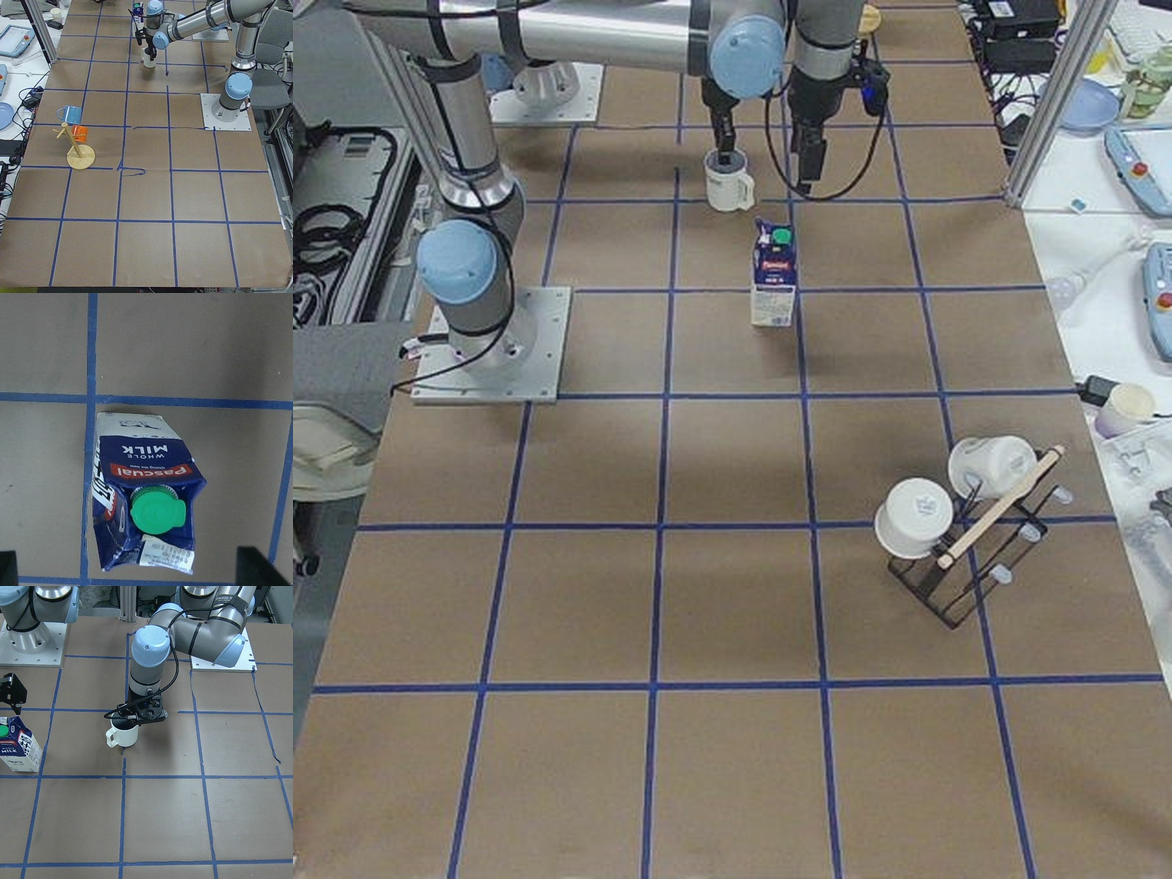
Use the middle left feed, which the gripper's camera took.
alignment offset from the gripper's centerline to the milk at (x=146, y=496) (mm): 20 to the right, then 4 up
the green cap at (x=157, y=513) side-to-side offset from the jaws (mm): 27 to the right
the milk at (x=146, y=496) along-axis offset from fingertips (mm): 74
